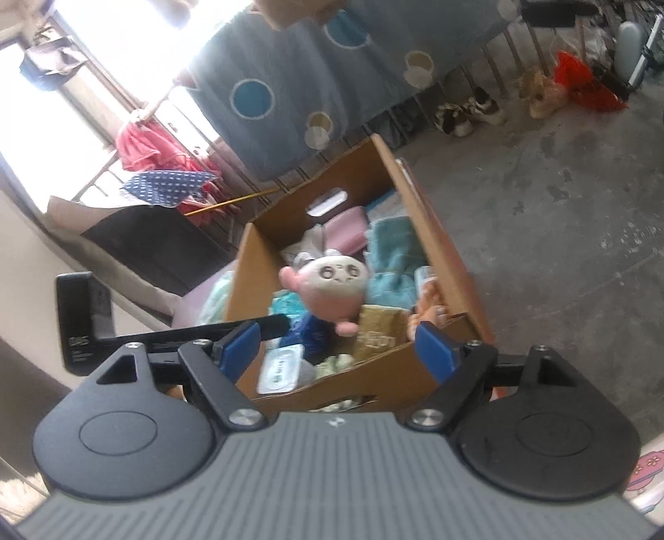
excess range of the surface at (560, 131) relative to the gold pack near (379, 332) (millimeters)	661
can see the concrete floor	1
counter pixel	not in view
